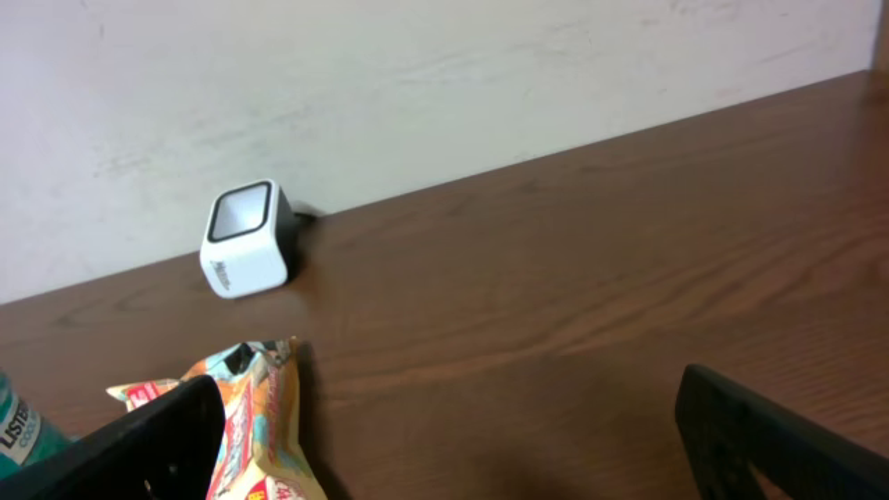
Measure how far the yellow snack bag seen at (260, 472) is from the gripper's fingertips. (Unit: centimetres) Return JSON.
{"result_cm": 17.6}
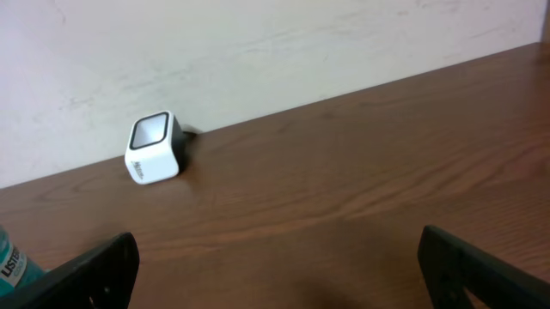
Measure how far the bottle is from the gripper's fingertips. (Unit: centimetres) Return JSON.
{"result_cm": 32.1}
